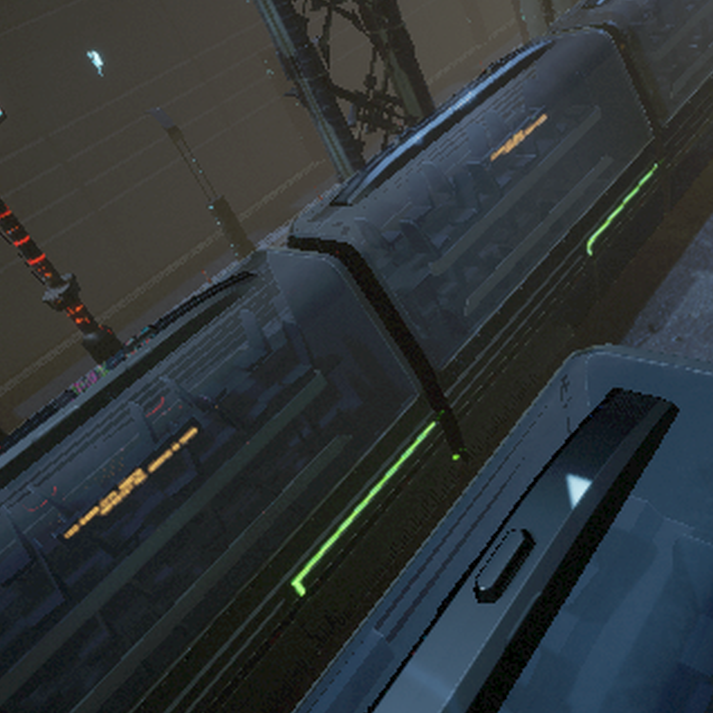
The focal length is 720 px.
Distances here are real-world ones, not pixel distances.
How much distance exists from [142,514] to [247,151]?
20864 millimetres

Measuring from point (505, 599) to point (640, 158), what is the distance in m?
12.9

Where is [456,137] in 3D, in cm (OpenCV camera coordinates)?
(378, -824, 2577)

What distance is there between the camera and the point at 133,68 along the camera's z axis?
2534cm

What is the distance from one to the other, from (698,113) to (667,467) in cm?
1264

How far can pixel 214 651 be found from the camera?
1007 cm

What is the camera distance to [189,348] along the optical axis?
21.3 m

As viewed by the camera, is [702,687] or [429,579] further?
[429,579]

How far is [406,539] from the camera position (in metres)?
12.3

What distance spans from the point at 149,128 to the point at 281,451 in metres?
17.1

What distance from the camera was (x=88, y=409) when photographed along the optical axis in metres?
9.46

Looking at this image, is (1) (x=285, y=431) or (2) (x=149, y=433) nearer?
(2) (x=149, y=433)

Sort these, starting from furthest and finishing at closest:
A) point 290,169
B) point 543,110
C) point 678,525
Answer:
point 290,169, point 543,110, point 678,525

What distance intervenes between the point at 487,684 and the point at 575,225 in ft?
35.5

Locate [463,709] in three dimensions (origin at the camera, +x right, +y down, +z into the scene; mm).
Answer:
(615, 1900, 4152)

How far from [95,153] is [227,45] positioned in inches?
259

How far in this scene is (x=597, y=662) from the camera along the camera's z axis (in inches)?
238

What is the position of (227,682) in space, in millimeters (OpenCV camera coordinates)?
(-1584, 4167, 10284)

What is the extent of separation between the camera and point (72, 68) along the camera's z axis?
2419 centimetres

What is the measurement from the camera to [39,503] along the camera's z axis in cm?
1409

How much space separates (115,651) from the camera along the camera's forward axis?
1143 centimetres

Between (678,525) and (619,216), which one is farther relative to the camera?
(619,216)

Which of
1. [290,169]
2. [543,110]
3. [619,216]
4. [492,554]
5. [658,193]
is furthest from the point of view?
[290,169]
